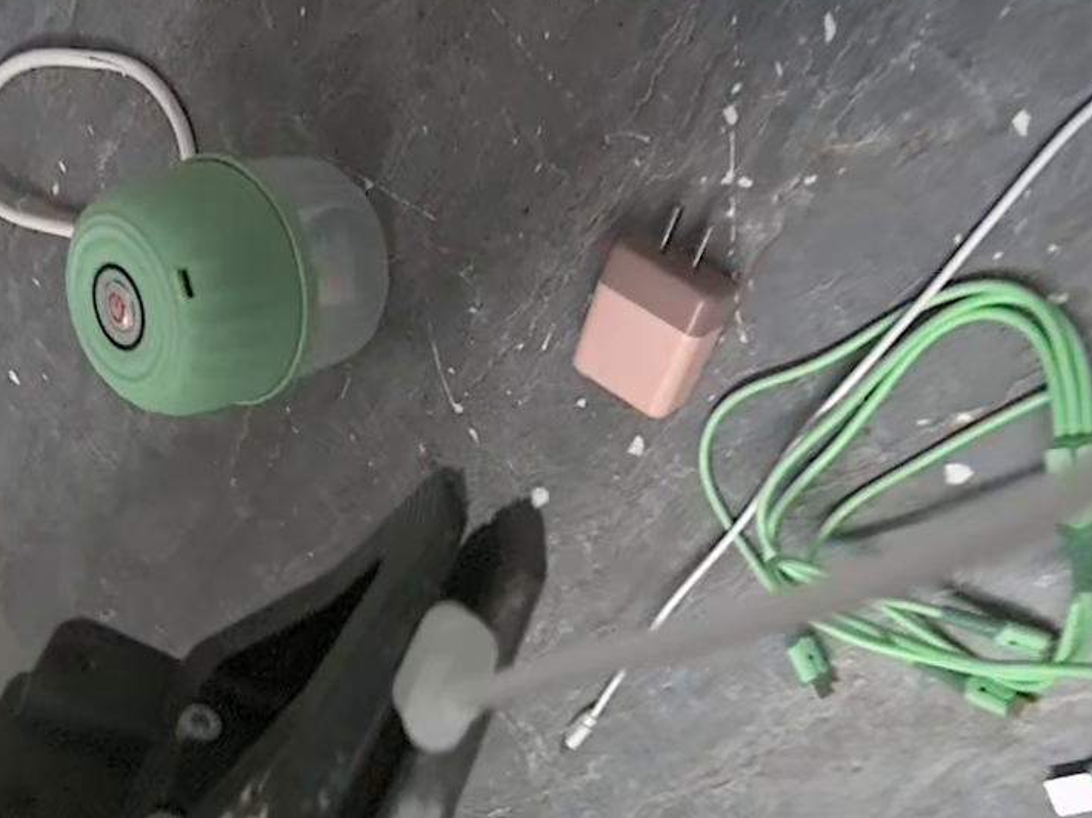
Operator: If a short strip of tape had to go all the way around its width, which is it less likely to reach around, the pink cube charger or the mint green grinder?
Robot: the mint green grinder
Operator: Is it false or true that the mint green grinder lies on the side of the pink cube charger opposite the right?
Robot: true
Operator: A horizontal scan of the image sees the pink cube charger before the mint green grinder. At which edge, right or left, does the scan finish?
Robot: left
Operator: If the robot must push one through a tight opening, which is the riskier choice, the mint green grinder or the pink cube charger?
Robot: the mint green grinder
